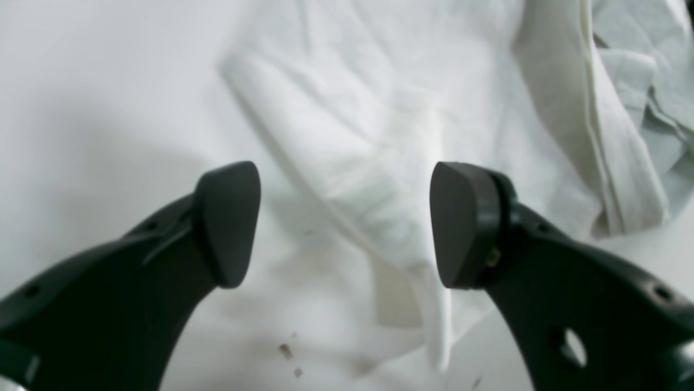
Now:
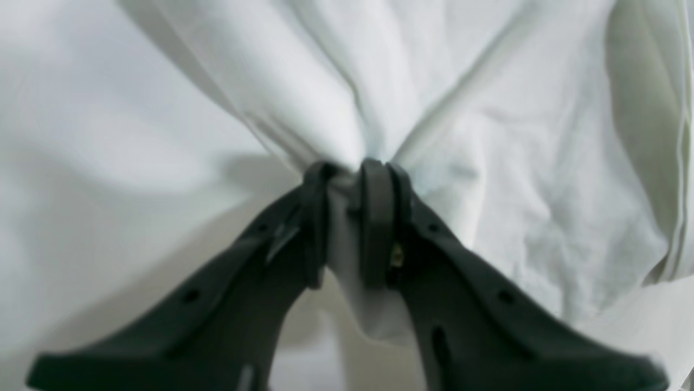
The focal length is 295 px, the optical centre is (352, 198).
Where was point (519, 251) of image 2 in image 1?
hidden
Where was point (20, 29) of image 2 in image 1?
[201, 131]
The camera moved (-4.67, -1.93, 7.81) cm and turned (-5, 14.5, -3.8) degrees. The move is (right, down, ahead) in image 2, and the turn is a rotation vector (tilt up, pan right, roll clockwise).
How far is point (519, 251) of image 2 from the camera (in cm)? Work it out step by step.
Match in image 1: hidden, so can't triangulate
Estimated depth ≈ 12.7 cm
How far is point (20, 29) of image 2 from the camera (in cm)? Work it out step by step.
Match in image 1: (201, 131)
Lens distortion: too large to triangulate
Estimated depth ≈ 8.3 cm
